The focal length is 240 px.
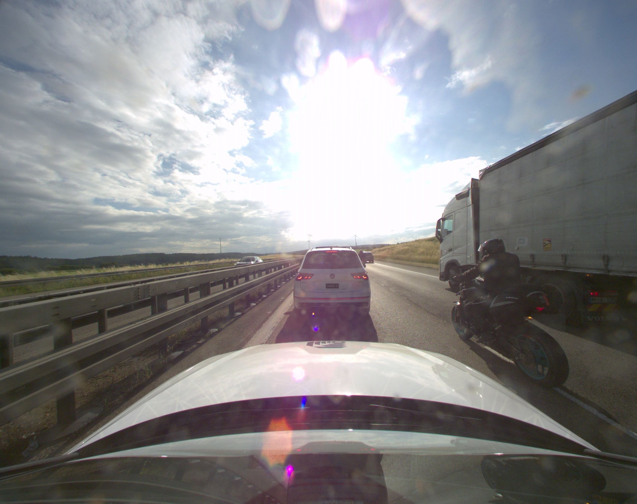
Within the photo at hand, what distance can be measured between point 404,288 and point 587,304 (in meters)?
7.58

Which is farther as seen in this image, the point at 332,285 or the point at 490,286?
the point at 332,285

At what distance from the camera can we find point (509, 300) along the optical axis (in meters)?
2.90

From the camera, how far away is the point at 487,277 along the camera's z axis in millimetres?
2980

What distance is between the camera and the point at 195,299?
444 cm

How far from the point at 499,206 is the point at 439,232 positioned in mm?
2919

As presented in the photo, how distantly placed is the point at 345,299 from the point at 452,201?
684cm

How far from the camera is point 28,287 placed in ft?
42.7

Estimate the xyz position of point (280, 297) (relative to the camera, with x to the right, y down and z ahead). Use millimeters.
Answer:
(-1429, 1545, 7943)

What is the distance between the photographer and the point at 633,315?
511cm

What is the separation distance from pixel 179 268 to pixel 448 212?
26.6 m

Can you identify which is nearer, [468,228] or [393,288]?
[468,228]

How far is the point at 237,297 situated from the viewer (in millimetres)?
5556

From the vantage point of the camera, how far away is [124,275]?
62.7 ft

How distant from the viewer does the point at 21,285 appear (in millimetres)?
12608

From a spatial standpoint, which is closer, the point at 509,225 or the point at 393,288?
the point at 509,225

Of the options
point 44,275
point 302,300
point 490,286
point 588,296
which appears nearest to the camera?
point 588,296

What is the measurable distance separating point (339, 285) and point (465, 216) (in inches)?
231

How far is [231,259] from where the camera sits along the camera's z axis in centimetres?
4117

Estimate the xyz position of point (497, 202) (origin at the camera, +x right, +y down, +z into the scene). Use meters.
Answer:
(4.82, -1.31, 6.59)

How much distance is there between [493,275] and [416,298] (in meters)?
4.83

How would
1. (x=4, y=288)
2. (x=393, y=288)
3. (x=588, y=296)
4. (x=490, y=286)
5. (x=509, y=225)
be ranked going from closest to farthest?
(x=588, y=296)
(x=490, y=286)
(x=509, y=225)
(x=393, y=288)
(x=4, y=288)

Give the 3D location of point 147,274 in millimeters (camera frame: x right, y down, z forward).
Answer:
(-15595, 2050, 21163)
